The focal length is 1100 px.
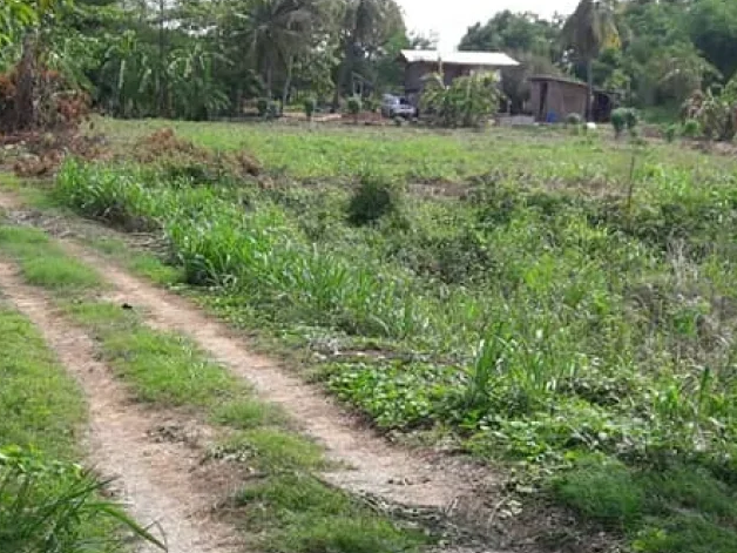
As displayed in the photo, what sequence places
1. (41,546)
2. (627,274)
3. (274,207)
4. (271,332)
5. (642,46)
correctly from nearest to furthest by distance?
(41,546) < (271,332) < (627,274) < (274,207) < (642,46)

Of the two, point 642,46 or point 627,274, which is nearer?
point 627,274

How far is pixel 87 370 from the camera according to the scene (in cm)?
823

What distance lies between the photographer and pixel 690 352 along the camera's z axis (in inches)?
377

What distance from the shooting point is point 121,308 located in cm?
1027

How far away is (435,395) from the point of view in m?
7.41

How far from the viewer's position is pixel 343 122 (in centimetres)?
4799

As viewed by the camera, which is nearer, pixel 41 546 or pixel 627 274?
pixel 41 546

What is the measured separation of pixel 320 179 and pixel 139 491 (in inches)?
637

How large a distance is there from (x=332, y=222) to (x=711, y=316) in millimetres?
6766

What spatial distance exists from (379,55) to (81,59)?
36.5 meters

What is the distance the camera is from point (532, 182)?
2264 cm

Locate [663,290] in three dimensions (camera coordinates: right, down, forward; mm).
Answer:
(3358, 161, 12400)

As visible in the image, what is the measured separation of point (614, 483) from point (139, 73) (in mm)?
40281

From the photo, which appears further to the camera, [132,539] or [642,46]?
[642,46]

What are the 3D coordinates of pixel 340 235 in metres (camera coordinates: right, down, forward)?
(-0.38, -0.58, 15.39)

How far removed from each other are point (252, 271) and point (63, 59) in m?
22.8

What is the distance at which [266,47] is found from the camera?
51.1 metres

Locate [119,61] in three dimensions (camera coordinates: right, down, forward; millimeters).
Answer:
(-9682, -8348, 42744)

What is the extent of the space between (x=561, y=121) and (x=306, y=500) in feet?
187

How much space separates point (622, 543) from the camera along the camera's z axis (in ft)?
16.9

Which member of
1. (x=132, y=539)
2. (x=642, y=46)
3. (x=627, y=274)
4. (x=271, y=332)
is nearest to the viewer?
(x=132, y=539)

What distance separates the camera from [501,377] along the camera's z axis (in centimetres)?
756
